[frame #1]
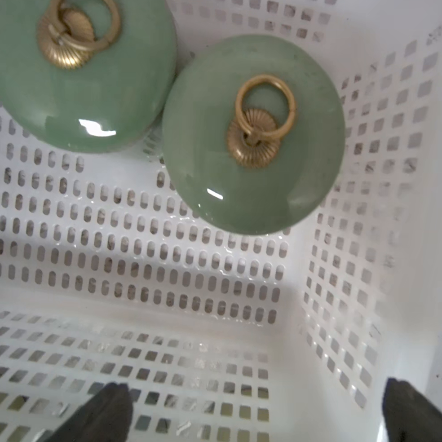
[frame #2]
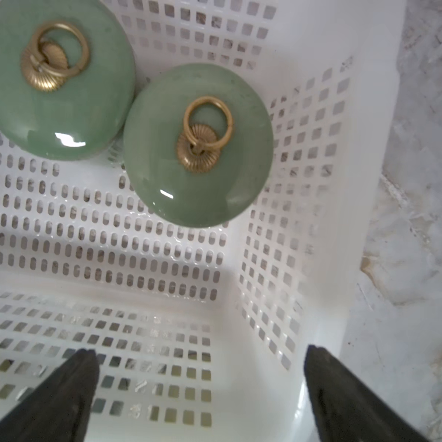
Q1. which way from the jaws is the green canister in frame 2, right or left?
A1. left

